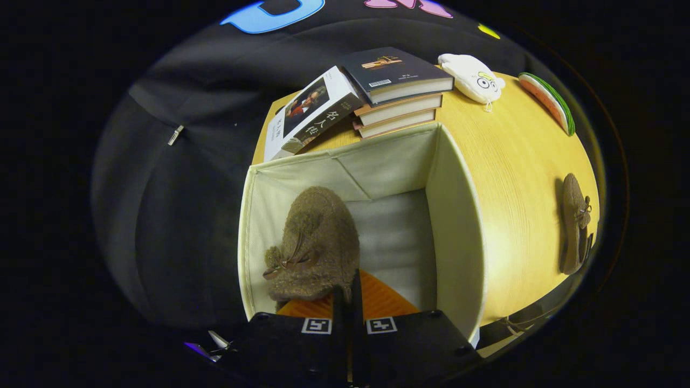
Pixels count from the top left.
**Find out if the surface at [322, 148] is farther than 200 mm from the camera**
yep

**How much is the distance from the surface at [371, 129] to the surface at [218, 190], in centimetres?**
about 74.5 cm

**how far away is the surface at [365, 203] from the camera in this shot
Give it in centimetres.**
about 28.8 cm

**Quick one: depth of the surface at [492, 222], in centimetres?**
about 22.2 cm

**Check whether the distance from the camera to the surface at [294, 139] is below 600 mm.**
yep

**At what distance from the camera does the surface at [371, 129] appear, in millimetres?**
about 307 mm

